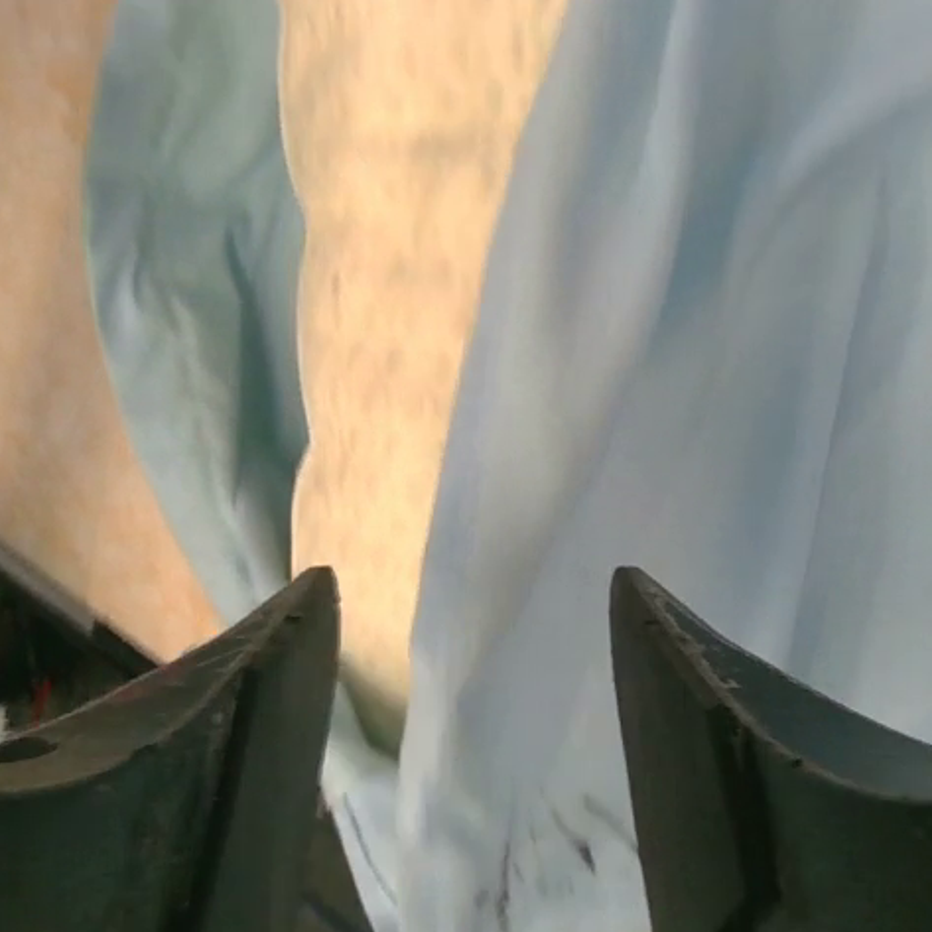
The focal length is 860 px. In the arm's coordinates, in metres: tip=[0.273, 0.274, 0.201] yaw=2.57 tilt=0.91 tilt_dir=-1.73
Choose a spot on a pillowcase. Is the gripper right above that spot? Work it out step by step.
Pillowcase: at (883, 341)
Going straight down, the gripper lands at: (642, 520)
Error right in the image ~ 0.060 m
Error up in the image ~ 0.047 m
Image right, in the arm's axes = (cos(yaw), sin(yaw)) = (cos(2.57), sin(2.57)) = (-0.841, 0.541)
Image up, in the arm's axes = (-sin(yaw), cos(yaw)) = (-0.541, -0.841)
Move = error right * image right + error up * image up = 0.060 * (-0.841, 0.541) + 0.047 * (-0.541, -0.841) = (-0.076, -0.007) m
New position = tip + move = (0.273, 0.274) + (-0.076, -0.007) = (0.197, 0.267) m
Length of the move = sqrt((-0.076)**2 + (-0.007)**2) = 0.076 m
Lined up (within 0.02 m)? 0.076 >= 0.02, so no
